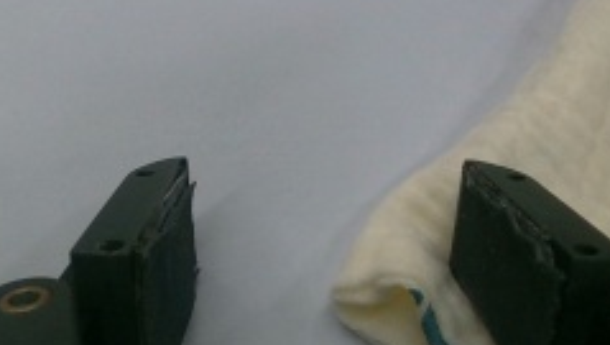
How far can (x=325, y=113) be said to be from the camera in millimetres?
130

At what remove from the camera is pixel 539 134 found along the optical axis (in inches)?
4.62

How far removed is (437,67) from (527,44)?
0.03m

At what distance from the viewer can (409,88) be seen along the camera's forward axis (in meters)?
0.14

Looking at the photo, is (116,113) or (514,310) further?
(116,113)

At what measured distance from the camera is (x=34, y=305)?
64 millimetres

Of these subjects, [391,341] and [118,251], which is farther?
[391,341]

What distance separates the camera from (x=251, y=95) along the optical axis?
0.429 ft

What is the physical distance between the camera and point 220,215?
0.373 feet

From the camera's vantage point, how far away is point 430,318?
0.09m

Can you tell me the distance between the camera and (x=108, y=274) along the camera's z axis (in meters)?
0.07

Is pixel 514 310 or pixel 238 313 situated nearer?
pixel 514 310

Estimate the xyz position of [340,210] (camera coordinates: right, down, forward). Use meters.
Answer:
(0.007, 0.008, 0.116)

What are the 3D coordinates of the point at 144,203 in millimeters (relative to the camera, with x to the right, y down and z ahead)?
(-24, 5, 81)

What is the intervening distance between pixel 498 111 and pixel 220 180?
6.2 cm

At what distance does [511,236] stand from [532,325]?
13mm

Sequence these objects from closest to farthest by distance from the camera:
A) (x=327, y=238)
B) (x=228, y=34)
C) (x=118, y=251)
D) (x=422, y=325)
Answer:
(x=118, y=251)
(x=422, y=325)
(x=327, y=238)
(x=228, y=34)

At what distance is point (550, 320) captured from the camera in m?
0.07

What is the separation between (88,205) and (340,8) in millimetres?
81

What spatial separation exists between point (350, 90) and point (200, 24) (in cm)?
4.2

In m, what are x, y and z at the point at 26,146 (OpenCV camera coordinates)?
(-0.060, -0.005, 0.119)

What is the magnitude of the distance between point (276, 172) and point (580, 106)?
0.07 metres

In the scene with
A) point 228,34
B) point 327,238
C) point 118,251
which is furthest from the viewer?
point 228,34
